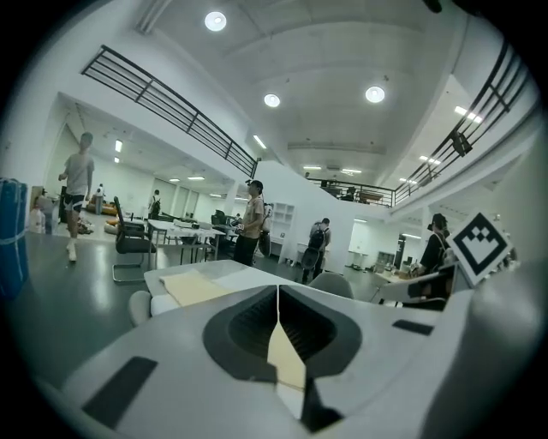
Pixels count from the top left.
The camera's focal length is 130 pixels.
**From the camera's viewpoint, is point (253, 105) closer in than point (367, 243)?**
Yes

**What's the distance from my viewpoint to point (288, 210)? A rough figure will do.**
Approx. 434 centimetres

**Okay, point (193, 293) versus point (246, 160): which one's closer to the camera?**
Point (193, 293)

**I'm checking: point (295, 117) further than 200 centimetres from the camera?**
Yes

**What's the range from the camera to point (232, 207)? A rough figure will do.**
Approx. 444 centimetres

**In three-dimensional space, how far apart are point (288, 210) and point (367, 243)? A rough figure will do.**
Approx. 408 centimetres

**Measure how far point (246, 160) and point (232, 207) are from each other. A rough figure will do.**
Approx. 211 centimetres

